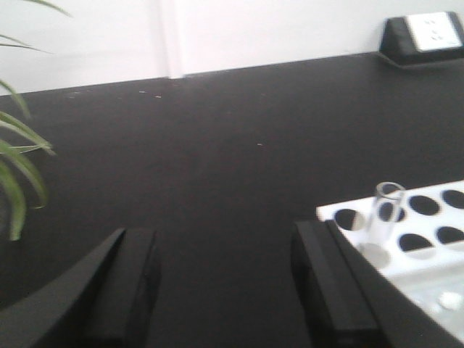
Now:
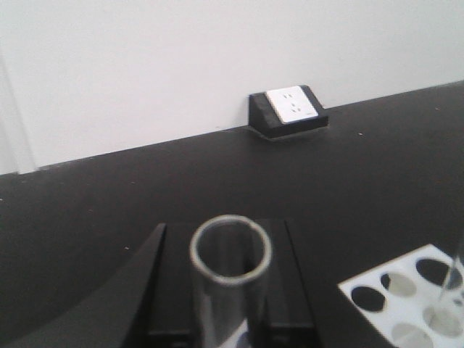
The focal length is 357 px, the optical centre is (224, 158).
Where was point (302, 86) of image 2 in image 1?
[448, 12]
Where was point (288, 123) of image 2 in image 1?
[425, 51]
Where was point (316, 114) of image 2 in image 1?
[459, 44]
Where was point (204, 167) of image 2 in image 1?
[330, 87]
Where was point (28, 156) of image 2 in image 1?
[178, 64]
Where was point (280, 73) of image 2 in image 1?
out of view
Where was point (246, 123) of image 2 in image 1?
[376, 49]
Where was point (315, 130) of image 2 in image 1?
[453, 62]
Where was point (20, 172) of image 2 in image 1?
[170, 77]
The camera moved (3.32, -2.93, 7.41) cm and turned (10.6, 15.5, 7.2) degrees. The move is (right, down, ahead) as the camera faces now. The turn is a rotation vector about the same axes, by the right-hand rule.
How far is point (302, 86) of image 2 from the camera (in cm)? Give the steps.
Same point in image 1: (448, 12)
Lens distortion: small
Without the rotation = (448, 12) rotated by (-10.6, -15.5, -7.2) degrees = (310, 79)
Parallax in x = 310 - 302 = 8 px, too small to triangulate
Depth by eye ≈ 78.3 cm
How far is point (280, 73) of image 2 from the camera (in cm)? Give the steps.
Same point in image 1: out of view, so can't triangulate
Depth by eye ≈ 76.6 cm
